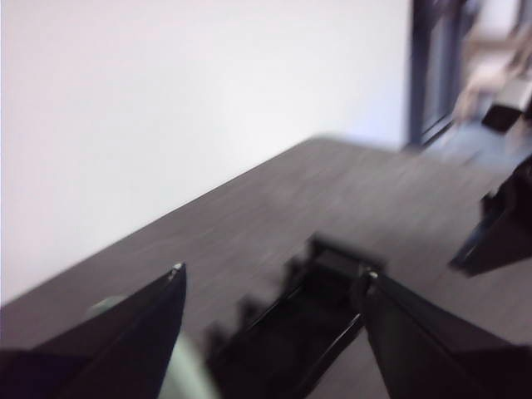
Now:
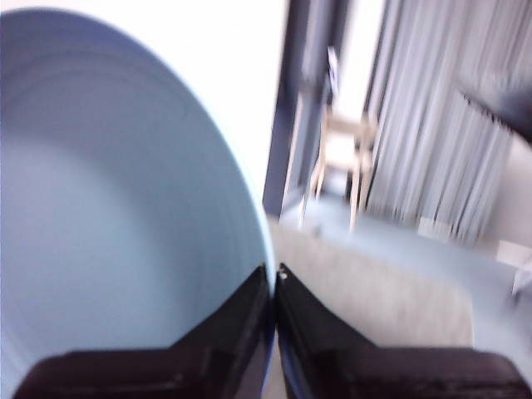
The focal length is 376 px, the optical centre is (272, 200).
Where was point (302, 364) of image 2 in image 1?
on the gripper
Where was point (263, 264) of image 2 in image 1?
on the gripper
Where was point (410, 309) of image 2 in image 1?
out of view
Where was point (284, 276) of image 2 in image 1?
on the gripper
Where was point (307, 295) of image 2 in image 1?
on the gripper
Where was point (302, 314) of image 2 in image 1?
on the gripper
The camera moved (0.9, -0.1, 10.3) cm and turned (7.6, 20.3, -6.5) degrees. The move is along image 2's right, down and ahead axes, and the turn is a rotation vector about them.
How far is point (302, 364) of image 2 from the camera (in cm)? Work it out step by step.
Match in image 1: it moves with the camera, so can't triangulate
Depth by eye ≈ 8.1 cm
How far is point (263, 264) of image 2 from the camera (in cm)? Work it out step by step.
Match in image 1: it moves with the camera, so can't triangulate
Depth by eye ≈ 12.9 cm
